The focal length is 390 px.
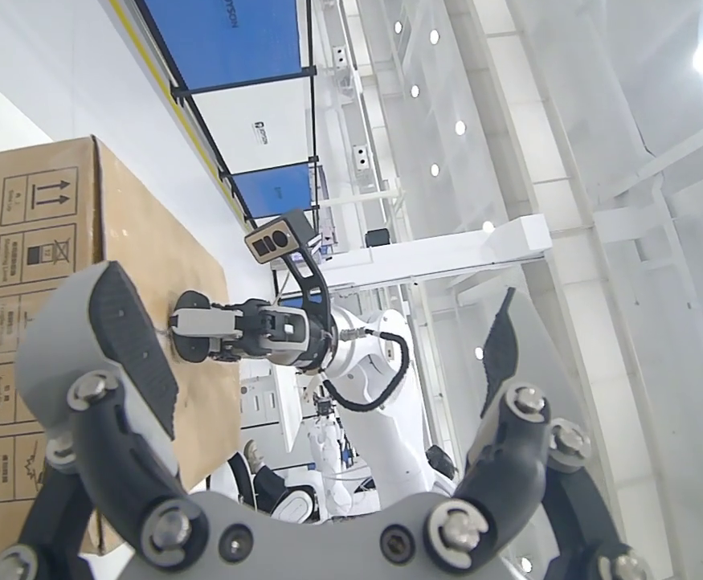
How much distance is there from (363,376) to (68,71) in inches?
76.68

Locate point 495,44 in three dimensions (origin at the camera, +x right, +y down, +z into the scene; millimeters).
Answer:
(2200, -3756, 5794)

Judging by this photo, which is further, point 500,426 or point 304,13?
point 304,13

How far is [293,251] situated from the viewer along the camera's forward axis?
0.367 m

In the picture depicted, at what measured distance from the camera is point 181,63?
8.691ft

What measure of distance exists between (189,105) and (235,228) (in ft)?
6.742

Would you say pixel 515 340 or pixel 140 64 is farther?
pixel 140 64

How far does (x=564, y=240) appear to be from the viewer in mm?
6156

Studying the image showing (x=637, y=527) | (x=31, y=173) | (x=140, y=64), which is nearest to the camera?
(x=31, y=173)

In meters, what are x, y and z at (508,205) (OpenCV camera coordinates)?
(2.588, -1.410, 6.520)

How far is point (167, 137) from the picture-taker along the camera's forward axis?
2692 mm

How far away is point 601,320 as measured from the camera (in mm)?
5946

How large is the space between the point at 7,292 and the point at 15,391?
5.6cm

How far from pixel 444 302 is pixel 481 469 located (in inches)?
306.66

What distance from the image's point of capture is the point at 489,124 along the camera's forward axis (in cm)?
651.8

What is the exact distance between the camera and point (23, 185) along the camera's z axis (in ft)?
0.689

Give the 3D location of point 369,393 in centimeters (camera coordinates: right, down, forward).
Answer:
(1.9, 11.2, 42.6)

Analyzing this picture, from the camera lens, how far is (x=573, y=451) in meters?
0.083

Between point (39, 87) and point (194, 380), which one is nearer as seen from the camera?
point (194, 380)

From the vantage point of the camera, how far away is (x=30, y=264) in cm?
20.0

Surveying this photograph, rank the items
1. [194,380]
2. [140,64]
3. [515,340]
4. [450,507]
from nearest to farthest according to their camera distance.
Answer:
[450,507] → [515,340] → [194,380] → [140,64]

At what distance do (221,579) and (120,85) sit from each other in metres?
2.640

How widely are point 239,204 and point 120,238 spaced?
527.4 centimetres
